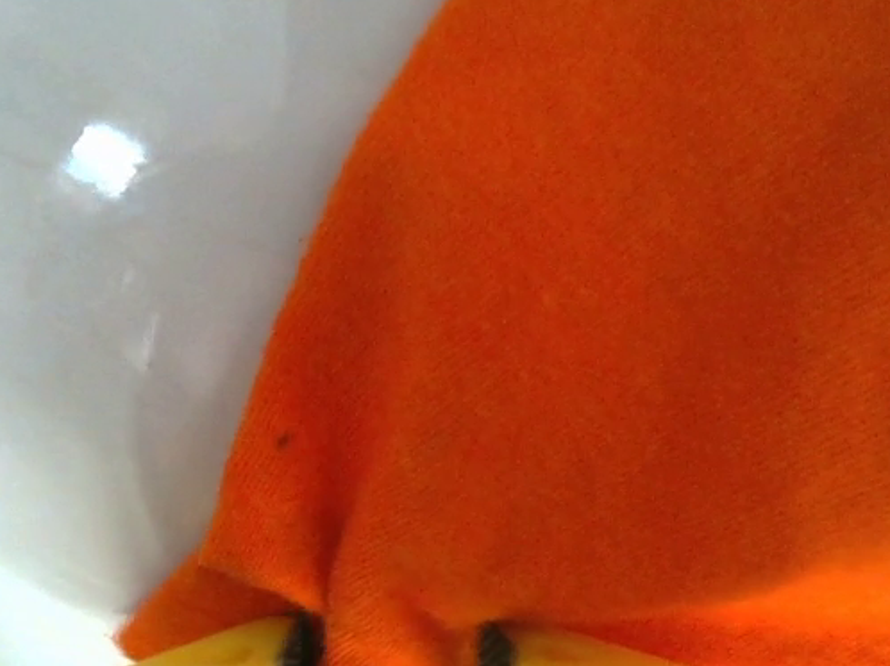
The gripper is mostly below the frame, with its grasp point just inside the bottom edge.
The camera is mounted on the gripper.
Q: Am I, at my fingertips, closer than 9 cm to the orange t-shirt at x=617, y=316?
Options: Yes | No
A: Yes
